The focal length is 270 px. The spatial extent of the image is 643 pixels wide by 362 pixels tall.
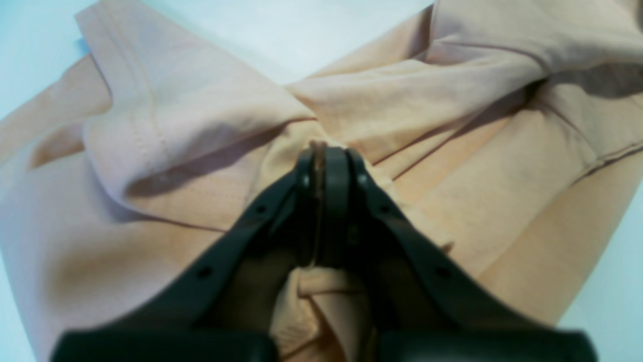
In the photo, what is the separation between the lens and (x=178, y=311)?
0.05 meters
